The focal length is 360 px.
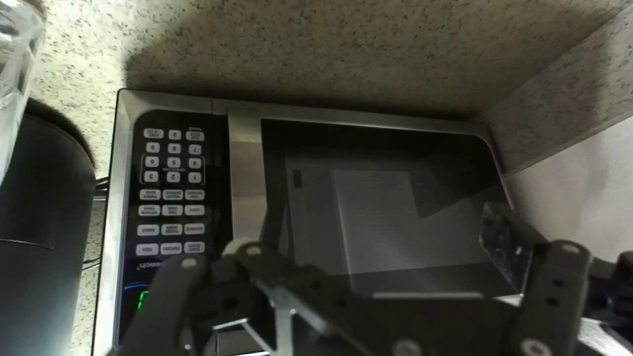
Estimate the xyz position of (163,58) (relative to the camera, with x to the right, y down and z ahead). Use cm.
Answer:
(-15.7, -12.2, 36.7)

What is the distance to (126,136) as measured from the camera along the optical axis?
34.3 centimetres

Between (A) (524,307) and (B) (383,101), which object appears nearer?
(A) (524,307)

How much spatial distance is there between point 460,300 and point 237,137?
276 millimetres

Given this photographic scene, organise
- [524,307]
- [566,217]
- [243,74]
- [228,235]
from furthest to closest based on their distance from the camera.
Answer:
[566,217] > [243,74] > [228,235] > [524,307]

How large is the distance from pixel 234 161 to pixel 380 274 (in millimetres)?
186

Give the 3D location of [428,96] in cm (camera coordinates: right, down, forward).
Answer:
(15.0, -11.2, 49.5)

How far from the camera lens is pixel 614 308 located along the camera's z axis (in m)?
0.113

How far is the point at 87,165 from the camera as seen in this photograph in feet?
1.590

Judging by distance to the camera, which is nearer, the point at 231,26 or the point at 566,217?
the point at 231,26

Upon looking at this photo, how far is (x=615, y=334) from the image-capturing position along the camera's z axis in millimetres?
112

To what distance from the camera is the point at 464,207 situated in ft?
1.501

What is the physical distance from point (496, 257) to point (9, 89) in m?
0.362

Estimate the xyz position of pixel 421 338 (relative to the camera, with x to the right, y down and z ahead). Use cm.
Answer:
(2.1, 3.2, 7.3)

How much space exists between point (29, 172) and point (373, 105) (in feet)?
1.329

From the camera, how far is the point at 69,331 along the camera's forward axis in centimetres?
43.2

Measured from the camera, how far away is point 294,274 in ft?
0.311

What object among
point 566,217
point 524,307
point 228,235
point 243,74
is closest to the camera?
point 524,307

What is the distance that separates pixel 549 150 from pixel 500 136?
0.071m

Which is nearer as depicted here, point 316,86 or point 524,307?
point 524,307

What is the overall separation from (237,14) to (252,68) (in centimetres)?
7.2

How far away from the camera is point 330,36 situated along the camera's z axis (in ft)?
1.221

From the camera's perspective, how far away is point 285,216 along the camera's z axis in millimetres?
360
